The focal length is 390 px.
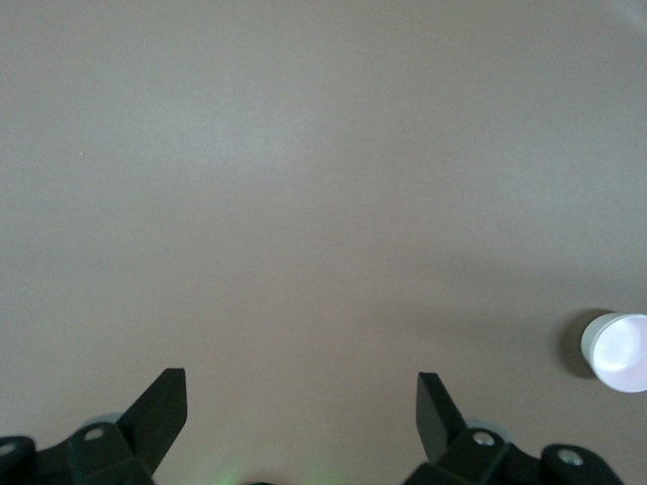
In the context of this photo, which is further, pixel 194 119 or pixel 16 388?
pixel 16 388

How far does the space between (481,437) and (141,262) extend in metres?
0.65

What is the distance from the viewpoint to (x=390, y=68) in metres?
0.59

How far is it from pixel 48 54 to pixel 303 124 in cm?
42.0

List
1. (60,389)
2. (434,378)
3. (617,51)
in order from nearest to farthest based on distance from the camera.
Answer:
1. (434,378)
2. (617,51)
3. (60,389)

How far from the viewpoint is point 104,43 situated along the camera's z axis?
0.61 meters

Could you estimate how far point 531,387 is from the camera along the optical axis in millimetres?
645

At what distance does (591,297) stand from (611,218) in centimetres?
12.7

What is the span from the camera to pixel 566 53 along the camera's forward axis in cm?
57.1

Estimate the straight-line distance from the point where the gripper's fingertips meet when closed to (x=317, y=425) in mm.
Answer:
569

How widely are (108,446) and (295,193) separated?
1.773 feet

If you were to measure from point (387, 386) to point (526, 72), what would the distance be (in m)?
0.54

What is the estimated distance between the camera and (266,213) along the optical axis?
63.0 cm

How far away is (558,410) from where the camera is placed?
0.65 meters

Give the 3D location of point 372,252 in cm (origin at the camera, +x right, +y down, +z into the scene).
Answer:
(7.3, 0.8, 62.9)

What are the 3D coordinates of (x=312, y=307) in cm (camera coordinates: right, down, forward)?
(-2.3, 10.0, 64.7)

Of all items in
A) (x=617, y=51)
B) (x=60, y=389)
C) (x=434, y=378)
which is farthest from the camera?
(x=60, y=389)

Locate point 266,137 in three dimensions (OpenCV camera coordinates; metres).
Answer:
(-0.094, -0.171, 0.613)

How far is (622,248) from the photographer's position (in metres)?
0.61

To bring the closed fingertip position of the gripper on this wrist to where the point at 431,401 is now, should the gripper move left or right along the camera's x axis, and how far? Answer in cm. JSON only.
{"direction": "right", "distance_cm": 4.5}

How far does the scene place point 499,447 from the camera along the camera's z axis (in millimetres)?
101

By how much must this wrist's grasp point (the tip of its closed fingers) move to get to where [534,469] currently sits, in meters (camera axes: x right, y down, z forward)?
(0.063, -0.005, -0.065)

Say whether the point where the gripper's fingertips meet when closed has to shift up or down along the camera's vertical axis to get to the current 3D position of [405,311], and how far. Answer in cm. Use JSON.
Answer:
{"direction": "down", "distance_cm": 4.4}

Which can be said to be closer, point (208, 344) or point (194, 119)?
point (194, 119)

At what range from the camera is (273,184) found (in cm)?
62.3

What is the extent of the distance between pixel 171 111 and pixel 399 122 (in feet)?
1.18

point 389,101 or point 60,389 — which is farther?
point 60,389
